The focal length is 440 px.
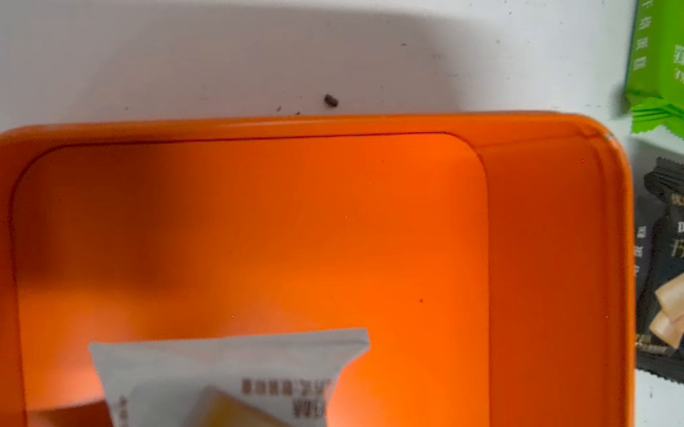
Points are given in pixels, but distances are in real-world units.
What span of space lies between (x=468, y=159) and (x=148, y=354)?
0.504 feet

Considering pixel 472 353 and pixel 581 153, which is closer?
pixel 581 153

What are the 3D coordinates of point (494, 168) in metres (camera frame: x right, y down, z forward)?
(0.057, -0.017, 0.193)

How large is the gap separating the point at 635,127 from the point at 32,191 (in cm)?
24.0

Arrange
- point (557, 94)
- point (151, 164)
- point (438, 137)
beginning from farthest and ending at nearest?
point (557, 94)
point (438, 137)
point (151, 164)

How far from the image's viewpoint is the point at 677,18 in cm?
21.8

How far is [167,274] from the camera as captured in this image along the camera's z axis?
0.149 meters

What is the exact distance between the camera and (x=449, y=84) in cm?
19.4

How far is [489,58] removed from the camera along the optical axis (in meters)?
0.200

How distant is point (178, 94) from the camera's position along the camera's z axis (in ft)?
0.490

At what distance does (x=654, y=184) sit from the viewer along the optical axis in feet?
0.728

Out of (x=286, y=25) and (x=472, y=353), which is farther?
(x=472, y=353)

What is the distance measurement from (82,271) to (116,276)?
12mm

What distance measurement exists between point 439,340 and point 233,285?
0.294 ft

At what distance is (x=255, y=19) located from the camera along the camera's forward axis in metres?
0.159

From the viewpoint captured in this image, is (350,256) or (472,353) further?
(472,353)

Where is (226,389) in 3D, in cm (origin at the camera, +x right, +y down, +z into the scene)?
(-2.1, 3.0, 7.6)

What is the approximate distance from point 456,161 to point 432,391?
0.089m

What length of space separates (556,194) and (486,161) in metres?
0.034

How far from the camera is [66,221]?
0.437ft

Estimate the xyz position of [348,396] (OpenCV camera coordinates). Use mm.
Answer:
(1, 68, 181)

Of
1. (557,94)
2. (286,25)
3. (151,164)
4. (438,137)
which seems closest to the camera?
(151,164)

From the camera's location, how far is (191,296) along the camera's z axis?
153 mm
